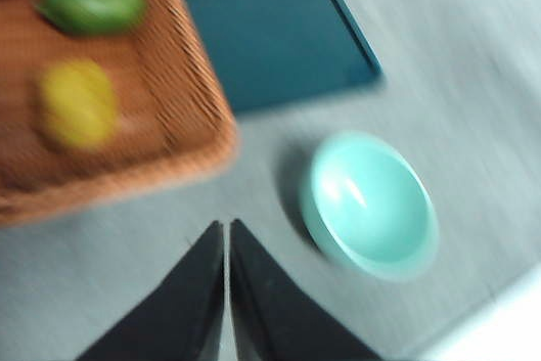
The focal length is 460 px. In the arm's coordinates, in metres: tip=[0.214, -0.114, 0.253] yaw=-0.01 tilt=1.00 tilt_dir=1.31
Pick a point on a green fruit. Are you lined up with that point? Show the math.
Green fruit: pixel (95, 1)
Going straight down, the gripper lands at: (101, 358)
Offset right in the image ≈ -0.050 m
Offset up in the image ≈ 0.241 m
Image right, in the arm's axes = (cos(yaw), sin(yaw)) = (cos(-0.01), sin(-0.01)) = (1.000, -0.010)
Image up, in the arm's axes = (-sin(yaw), cos(yaw)) = (0.010, 1.000)
Move = offset right × image right + offset up × image up = -0.050 × (1.000, -0.010) + 0.241 × (0.010, 1.000) = (-0.048, 0.241) m
Goal = tip + move = (0.214, -0.114) + (-0.048, 0.241) = (0.166, 0.127) m
Length of the move = √((-0.048)² + 0.241²) = 0.246 m
Lined up (within 0.02 m)? 0.246 ≥ 0.02, so no
